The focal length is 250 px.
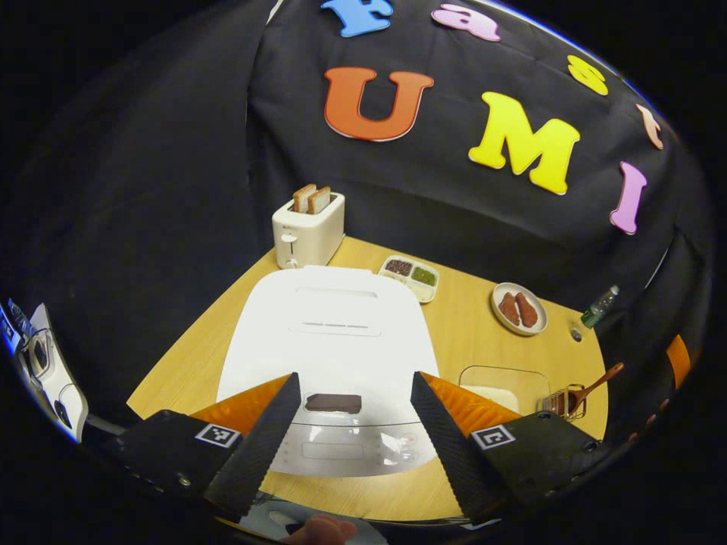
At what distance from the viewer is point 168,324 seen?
633 millimetres

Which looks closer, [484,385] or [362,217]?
[484,385]

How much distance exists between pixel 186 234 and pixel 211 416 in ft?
2.430

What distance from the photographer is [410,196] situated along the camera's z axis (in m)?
0.671

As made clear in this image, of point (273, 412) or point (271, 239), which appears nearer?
point (273, 412)

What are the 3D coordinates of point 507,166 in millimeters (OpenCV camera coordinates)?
(410, -349, 540)

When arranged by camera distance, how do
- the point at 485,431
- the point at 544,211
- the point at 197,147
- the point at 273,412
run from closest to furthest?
the point at 485,431 → the point at 273,412 → the point at 197,147 → the point at 544,211

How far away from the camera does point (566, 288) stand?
0.696 meters

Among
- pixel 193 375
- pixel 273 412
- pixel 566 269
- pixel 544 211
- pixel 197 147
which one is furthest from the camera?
pixel 566 269

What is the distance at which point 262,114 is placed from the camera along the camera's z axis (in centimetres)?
56.2

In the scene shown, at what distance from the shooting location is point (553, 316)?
0.560 m

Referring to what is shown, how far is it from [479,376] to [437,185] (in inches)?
22.59

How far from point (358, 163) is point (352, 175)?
4.7 cm

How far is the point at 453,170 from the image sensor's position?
23.64 inches

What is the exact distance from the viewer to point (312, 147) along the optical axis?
63.7 cm

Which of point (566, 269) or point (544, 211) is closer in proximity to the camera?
point (544, 211)

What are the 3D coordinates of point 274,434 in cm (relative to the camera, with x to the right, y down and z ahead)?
(-4.4, 9.0, 8.6)

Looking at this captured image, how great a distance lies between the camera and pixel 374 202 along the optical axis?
2.325ft

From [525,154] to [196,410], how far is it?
1.002 meters

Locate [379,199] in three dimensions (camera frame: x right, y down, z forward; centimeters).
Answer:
(4.7, -25.1, 69.9)

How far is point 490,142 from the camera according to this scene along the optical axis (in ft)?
1.690

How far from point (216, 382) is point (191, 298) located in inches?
21.57

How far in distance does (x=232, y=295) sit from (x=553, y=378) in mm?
772
